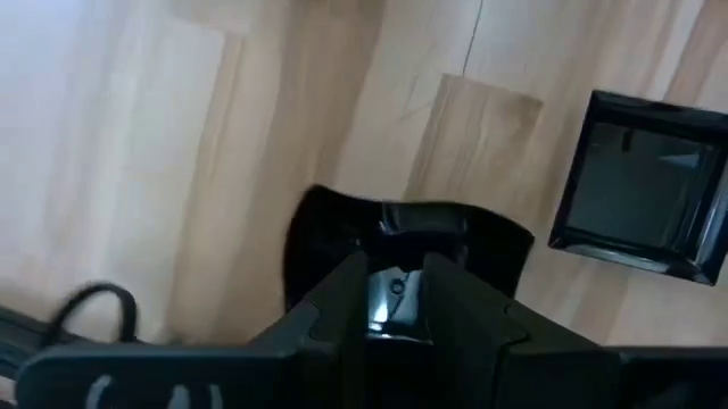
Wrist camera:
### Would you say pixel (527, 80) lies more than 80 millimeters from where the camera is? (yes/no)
yes

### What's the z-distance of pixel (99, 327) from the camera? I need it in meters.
0.193 meters

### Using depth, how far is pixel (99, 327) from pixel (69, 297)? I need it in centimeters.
2.3 centimeters

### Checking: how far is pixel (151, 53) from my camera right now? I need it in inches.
6.8 inches

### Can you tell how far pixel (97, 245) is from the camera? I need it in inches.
7.4 inches

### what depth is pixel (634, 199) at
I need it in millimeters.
143 millimeters

